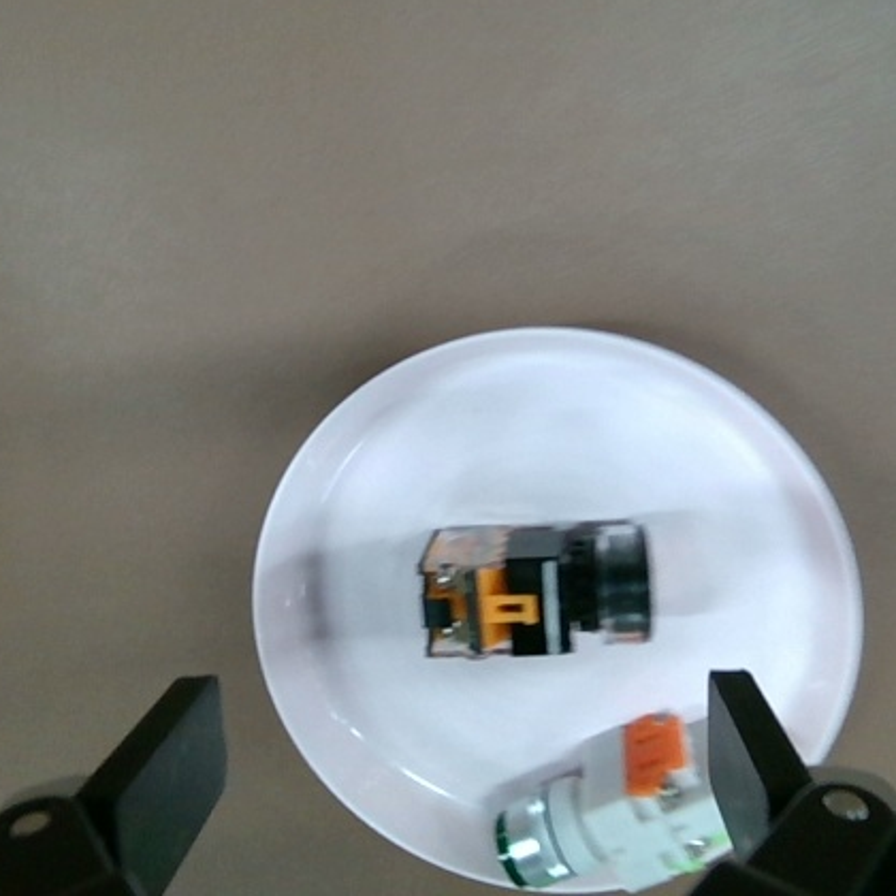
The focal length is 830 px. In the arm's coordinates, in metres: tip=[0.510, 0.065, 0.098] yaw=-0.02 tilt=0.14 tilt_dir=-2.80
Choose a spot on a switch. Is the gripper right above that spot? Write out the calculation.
Switch: at (534, 592)
Spot straight below the gripper: (510, 559)
Error right in the image ≈ 0.006 m
Error up in the image ≈ -0.008 m
Image right, in the arm's axes = (cos(yaw), sin(yaw)) = (cos(-0.02), sin(-0.02)) = (1.000, -0.020)
Image up, in the arm's axes = (-sin(yaw), cos(yaw)) = (0.020, 1.000)
Move = error right × image right + error up × image up = 0.006 × (1.000, -0.020) + (-0.008) × (0.020, 1.000) = (0.006, -0.008) m
New position = tip + move = (0.510, 0.065) + (0.006, -0.008) = (0.516, 0.057) m
Length of the move = √(0.006² + (-0.008)²) = 0.010 m
Lined up (within 0.02 m)? 0.010 < 0.02, so yes
